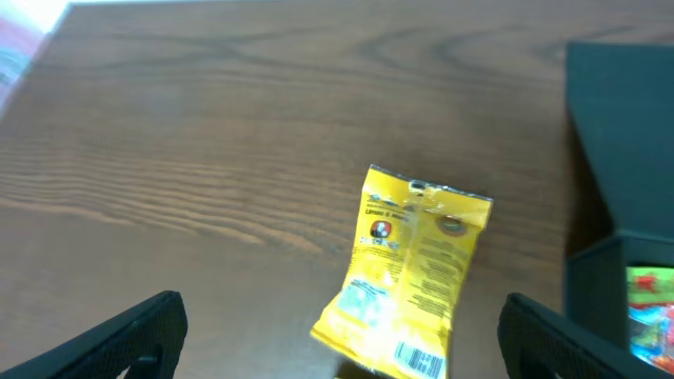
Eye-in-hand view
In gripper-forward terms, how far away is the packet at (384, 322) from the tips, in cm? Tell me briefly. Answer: To be level with the packet at (384, 322), the gripper must still advance 11.6 centimeters.
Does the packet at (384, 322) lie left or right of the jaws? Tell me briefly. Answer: Compared with the jaws, the packet at (384, 322) is off to the right.
